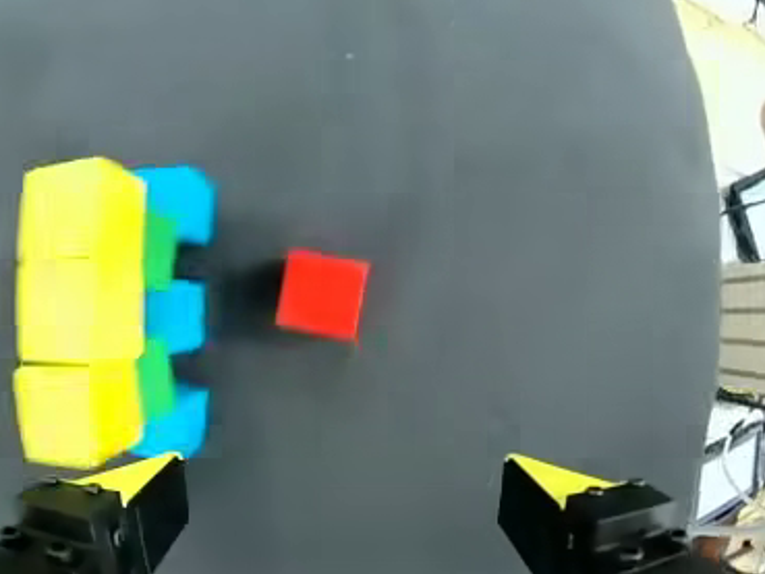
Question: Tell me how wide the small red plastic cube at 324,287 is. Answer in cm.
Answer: Probably around 3.0 centimeters.

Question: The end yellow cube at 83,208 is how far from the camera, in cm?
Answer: I'd estimate 10.8 centimeters.

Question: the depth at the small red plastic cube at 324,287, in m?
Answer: Its depth is about 0.165 meters.

